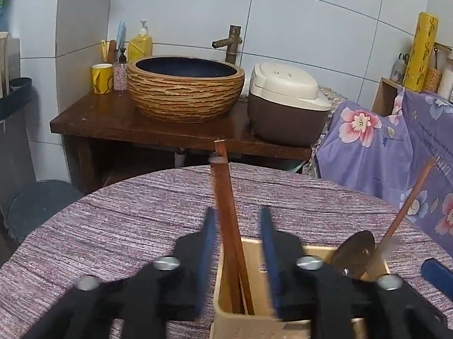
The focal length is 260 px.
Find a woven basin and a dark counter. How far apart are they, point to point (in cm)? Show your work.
Woven basin: pixel (186, 86), depth ≈ 67.1 cm
Dark counter: pixel (100, 120), depth ≈ 69.8 cm
Difference across the image ≈ 28.1 cm
Depth difference = 69.8 − 67.1 = 2.7 cm
Straight-line distance = √(difference across the image² + depth difference²) = √(28.1² + 2.7²) = 28.2 cm
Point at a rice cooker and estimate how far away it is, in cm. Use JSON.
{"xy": [287, 103], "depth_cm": 64.8}
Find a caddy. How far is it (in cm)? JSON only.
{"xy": [259, 338], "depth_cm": 16.0}
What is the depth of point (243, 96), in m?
1.057
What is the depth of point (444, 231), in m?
0.599
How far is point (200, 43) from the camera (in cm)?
102.6
